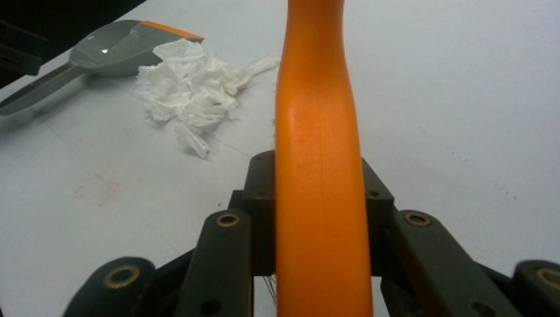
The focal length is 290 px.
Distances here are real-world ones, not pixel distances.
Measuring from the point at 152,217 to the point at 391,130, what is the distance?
0.661ft

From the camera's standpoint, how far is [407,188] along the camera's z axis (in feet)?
0.63

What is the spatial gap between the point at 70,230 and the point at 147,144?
0.10m

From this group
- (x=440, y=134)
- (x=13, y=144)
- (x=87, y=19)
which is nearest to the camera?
(x=440, y=134)

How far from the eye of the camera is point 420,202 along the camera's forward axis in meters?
0.18

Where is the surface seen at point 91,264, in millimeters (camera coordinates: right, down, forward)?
(-141, 80, 213)

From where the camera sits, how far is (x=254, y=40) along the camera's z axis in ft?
1.21

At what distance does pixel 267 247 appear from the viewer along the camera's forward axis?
7.8 cm

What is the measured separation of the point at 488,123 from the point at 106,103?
0.40m

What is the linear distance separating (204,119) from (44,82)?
0.868 feet

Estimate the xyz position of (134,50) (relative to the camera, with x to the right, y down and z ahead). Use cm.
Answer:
(-21.9, -16.1, 42.9)

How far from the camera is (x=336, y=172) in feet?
0.23

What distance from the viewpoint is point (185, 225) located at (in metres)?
0.22

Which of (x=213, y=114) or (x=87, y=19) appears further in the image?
(x=87, y=19)

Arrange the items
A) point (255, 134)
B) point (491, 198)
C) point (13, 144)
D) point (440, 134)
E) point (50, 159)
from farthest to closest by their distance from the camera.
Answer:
point (13, 144)
point (50, 159)
point (255, 134)
point (440, 134)
point (491, 198)

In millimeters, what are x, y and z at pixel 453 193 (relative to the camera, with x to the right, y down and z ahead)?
(111, 23, 182)

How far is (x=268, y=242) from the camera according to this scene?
7.8 centimetres

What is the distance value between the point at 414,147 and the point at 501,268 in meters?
0.09

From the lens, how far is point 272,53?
1.111 feet

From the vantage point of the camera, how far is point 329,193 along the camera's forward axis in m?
0.07

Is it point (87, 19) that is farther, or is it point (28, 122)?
point (87, 19)

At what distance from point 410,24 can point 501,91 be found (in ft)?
0.43

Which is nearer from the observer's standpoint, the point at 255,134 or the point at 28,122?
the point at 255,134
